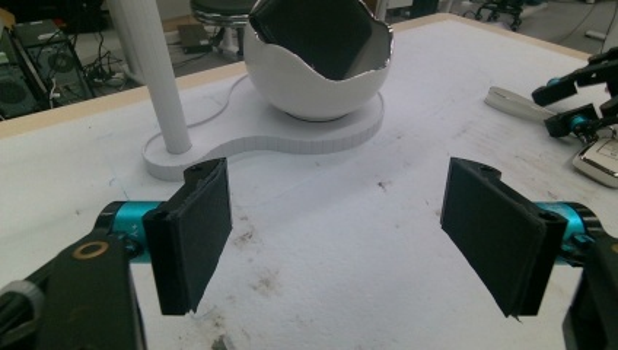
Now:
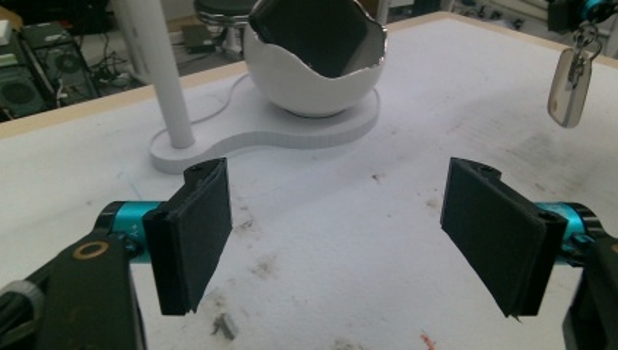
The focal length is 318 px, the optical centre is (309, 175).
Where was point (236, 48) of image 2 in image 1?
[233, 49]
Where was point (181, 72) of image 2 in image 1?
[177, 72]
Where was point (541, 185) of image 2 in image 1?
[553, 194]
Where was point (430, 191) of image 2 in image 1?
[438, 200]
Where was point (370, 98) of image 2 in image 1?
[375, 101]
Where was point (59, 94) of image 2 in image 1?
[51, 93]
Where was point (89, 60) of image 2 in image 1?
[83, 59]
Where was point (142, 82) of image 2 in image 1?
[137, 82]
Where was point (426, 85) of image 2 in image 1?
[430, 88]
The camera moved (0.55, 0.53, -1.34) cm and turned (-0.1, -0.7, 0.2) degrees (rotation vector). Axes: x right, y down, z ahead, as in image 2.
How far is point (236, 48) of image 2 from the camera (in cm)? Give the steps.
Match in image 1: (233, 49)
Lens distortion: small
With the camera's turn undone = (233, 49) rotated by (0.1, 0.7, -0.2) degrees = (237, 49)
Parallax in x = 237 - 236 = 1 px, too small to triangulate
Depth ≈ 192.5 cm
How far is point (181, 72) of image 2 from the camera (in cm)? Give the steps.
Match in image 1: (177, 72)
Lens distortion: small
With the camera's turn undone = (177, 72) rotated by (0.1, 0.7, -0.2) degrees = (181, 72)
Parallax in x = 181 - 181 = 0 px, too small to triangulate
Depth ≈ 180.0 cm
